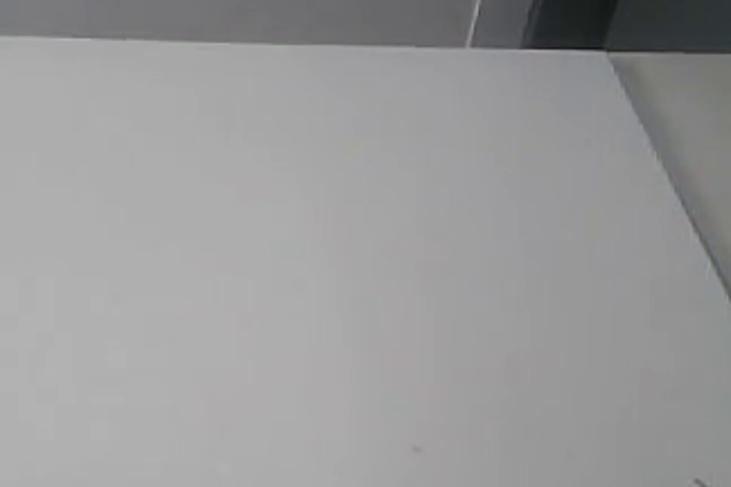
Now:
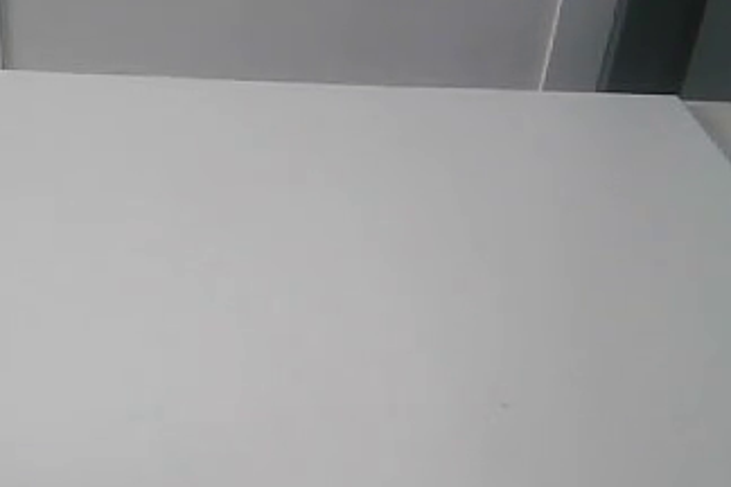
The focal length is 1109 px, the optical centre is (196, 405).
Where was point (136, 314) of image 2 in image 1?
[76, 350]
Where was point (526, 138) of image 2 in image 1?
[452, 112]
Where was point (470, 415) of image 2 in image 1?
[386, 460]
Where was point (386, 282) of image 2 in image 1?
[313, 302]
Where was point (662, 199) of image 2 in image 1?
[577, 188]
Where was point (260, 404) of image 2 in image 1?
[194, 455]
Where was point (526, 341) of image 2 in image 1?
[441, 370]
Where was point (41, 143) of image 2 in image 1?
out of view
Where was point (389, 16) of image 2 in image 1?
out of view
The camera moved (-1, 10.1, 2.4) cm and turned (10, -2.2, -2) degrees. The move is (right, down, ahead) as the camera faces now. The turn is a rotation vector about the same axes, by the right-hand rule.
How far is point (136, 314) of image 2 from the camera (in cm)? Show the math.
Same point in image 1: (76, 350)
Lens distortion: small
Without the rotation = (76, 350) rotated by (-10, 2.2, 2) degrees = (117, 541)
Shift in y = 541 − 314 = 227 px
Pixels from centre = 541 − 405 = 136 px
Depth = (focal length × move down − pixels from centre × move ahead) ÷ shift = (1109 × 10.1 − 136 × 2.4) ÷ 227 = (11200.9 − 326.4) ÷ 227 = 10874.5 ÷ 227 = 47.9 cm
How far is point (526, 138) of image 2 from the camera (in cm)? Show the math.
Same point in image 1: (452, 112)
Lens distortion: small
Without the rotation = (452, 112) rotated by (-10, 2.2, 2) degrees = (496, 320)
Shift in y = 320 − 138 = 182 px
Pixels from centre = 320 − 405 = -85 px
Depth = (focal length × move down − pixels from centre × move ahead) ÷ shift = (1109 × 10.1 − (-85) × 2.4) ÷ 182 = (11200.9 − (-204)) ÷ 182 = 11404.9 ÷ 182 = 62.7 cm
